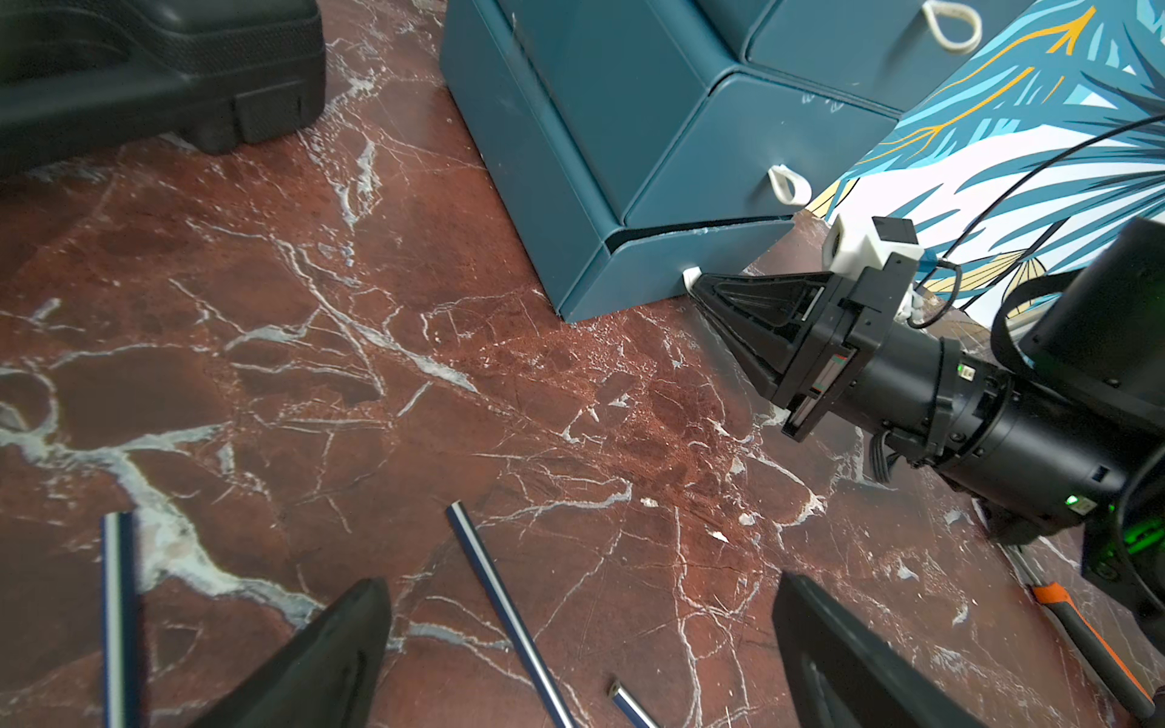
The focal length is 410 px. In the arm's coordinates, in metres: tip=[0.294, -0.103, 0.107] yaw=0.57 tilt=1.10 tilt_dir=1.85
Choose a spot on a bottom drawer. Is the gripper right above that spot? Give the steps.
Bottom drawer: pixel (693, 256)
Spot straight below the gripper: (466, 609)
Error right in the picture ≈ 0.102 m
Error up in the picture ≈ 0.183 m
Picture right, in the arm's axes = (cos(yaw), sin(yaw)) = (cos(0.57), sin(0.57)) = (0.842, 0.540)
Picture up, in the arm's axes = (-sin(yaw), cos(yaw)) = (-0.540, 0.842)
Move = error right × picture right + error up × picture up = 0.102 × (0.842, 0.540) + 0.183 × (-0.540, 0.842) = (-0.013, 0.209) m
Target = tip + move = (0.294, -0.103) + (-0.013, 0.209) = (0.281, 0.106) m
Length of the move = √((-0.013)² + 0.209²) = 0.209 m
Lined up (within 0.02 m)? 0.209 ≥ 0.02, so no
